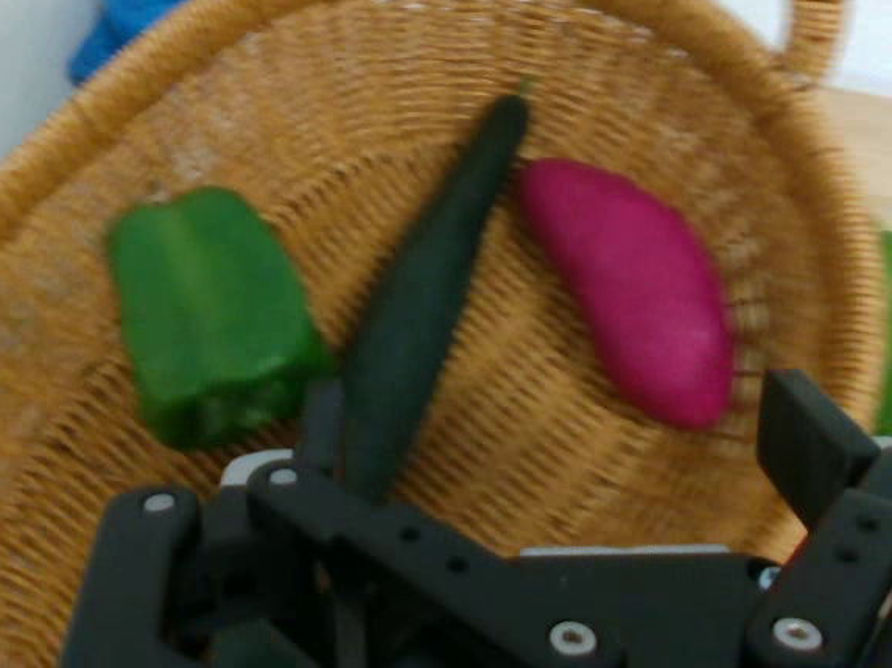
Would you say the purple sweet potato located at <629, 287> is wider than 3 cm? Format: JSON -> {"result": true}
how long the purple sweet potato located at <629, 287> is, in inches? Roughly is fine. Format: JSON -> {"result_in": 4}
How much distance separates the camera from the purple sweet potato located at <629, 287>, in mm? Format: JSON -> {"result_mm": 302}
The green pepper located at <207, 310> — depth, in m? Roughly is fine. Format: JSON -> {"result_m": 0.29}
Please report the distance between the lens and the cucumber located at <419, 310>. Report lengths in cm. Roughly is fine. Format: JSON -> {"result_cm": 31}
